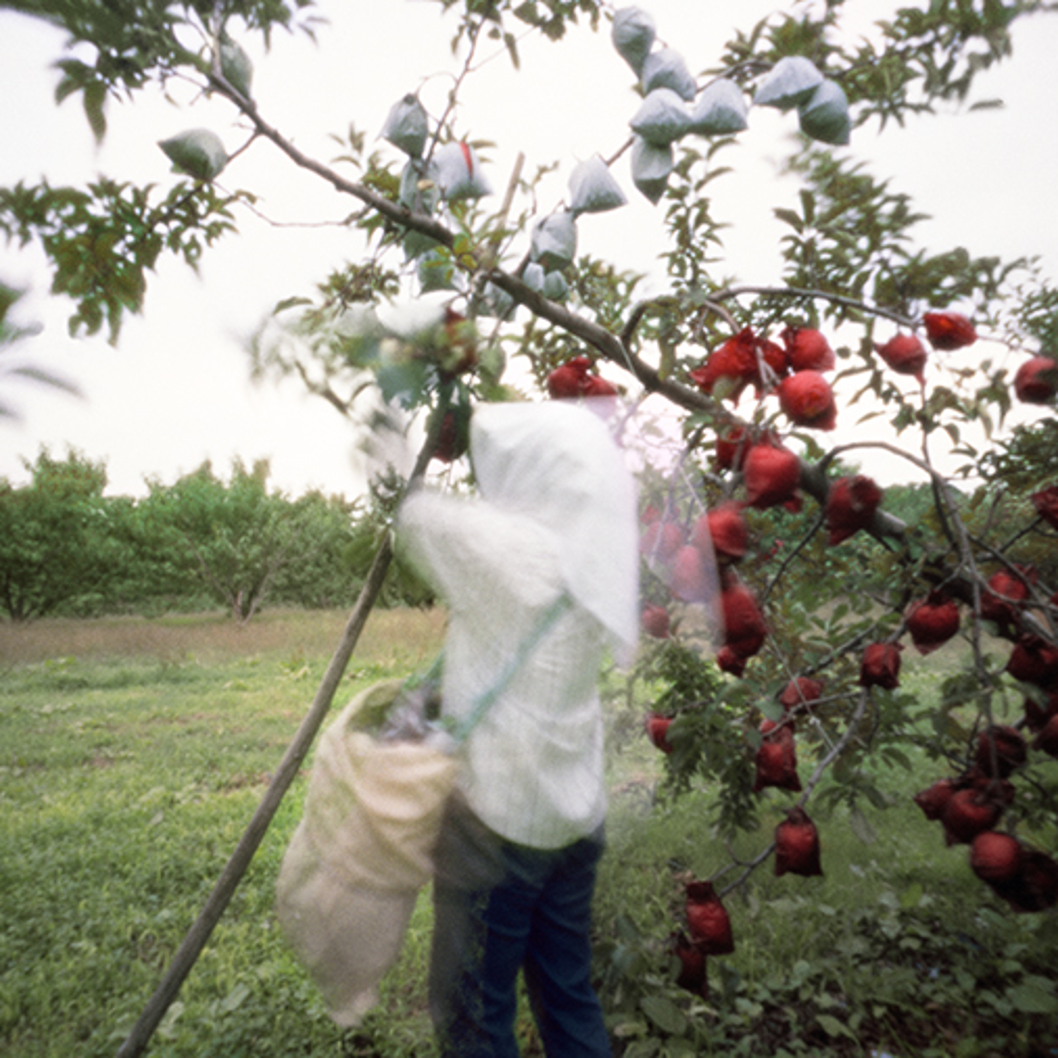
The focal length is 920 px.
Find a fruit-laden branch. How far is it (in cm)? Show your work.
Pixel: (537, 299)
Edge pixels: (211, 80), (900, 537)
Size in the image = sqrt((900 - 211)**2 + (537 - 80)**2) = 827 px
True size ~ 152.0 cm
Distance from the camera = focal length * true size / size in the image = 920 * 152.0 / 827 = 169.1 cm
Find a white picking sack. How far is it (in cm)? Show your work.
Pixel: (364, 848)
Edge pixels: (334, 1023), (393, 681)
Size in the image = sqrt((393 - 334)**2 + (1023 - 681)**2) = 347 px
True size ~ 61.4 cm
Distance from the camera = focal length * true size / size in the image = 920 * 61.4 / 347 = 162.8 cm
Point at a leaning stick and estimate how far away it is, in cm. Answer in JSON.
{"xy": [247, 848], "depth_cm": 175.2}
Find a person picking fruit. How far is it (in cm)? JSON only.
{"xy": [524, 789], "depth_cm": 164.2}
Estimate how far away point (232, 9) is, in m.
1.579
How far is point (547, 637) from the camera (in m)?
1.611
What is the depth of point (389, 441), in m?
1.624
